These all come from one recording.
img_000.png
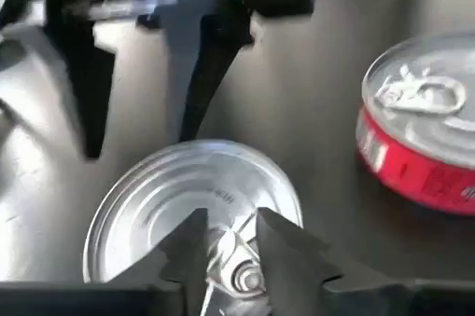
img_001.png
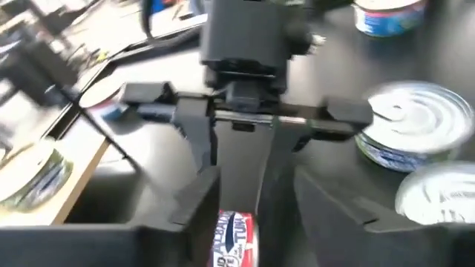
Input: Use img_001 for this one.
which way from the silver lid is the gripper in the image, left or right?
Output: Left.
